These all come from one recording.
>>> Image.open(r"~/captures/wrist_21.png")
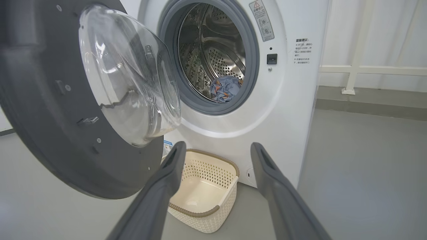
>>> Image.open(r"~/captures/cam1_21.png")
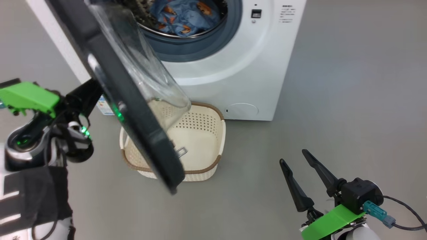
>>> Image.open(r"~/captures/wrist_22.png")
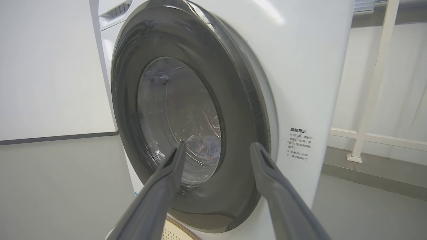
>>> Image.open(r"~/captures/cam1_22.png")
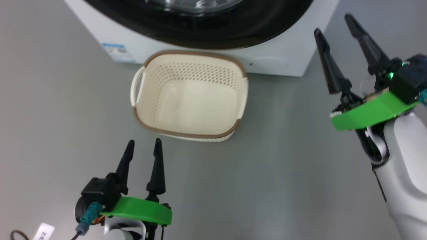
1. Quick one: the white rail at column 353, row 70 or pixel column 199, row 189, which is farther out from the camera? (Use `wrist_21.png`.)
white rail at column 353, row 70
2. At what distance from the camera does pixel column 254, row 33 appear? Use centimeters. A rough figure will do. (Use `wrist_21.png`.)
35
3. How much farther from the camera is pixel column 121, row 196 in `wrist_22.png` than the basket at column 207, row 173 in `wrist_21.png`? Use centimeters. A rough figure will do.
13
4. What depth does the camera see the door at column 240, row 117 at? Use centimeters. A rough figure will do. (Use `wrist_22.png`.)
22
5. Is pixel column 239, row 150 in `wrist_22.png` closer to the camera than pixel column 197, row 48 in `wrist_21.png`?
Yes
